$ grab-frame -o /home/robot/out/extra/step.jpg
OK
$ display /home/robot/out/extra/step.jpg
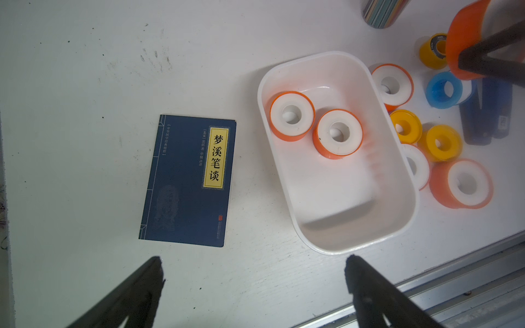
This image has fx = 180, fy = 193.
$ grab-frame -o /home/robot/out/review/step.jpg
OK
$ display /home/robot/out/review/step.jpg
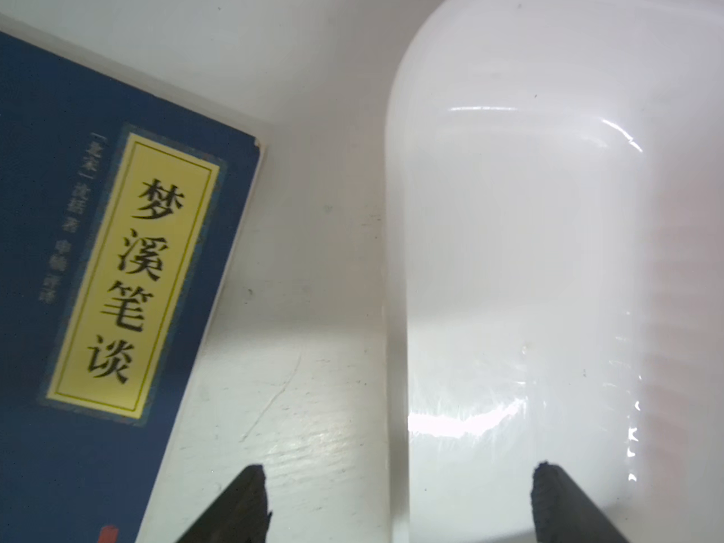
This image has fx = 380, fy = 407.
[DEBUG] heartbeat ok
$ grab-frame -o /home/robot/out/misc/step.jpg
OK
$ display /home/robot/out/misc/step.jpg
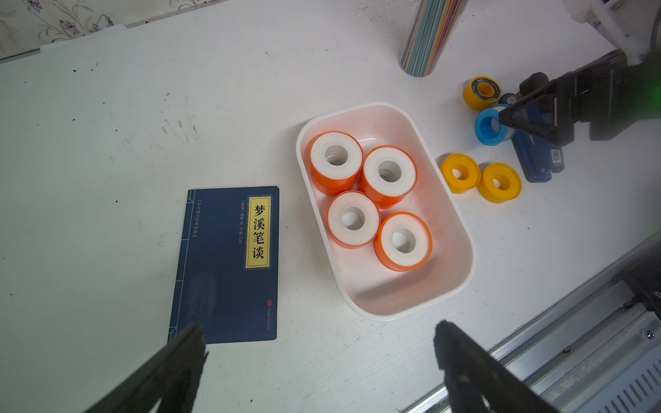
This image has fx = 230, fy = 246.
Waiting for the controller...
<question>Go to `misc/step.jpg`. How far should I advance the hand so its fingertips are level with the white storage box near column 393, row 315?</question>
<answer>Roughly 0.097 m.</answer>
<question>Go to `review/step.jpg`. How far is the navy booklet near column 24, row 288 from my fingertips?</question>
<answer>approx 0.143 m</answer>
